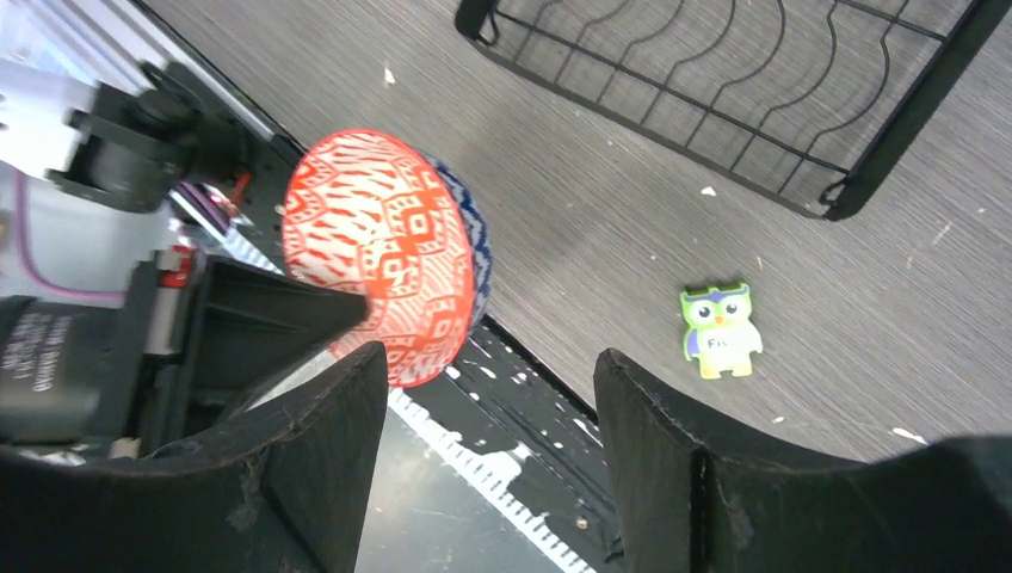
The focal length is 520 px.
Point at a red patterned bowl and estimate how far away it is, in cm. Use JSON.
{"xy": [374, 233], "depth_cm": 26.7}
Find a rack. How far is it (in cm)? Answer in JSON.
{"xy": [789, 90], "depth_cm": 35.7}
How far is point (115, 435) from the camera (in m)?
0.18
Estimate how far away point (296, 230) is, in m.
0.26
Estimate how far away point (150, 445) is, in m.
0.19
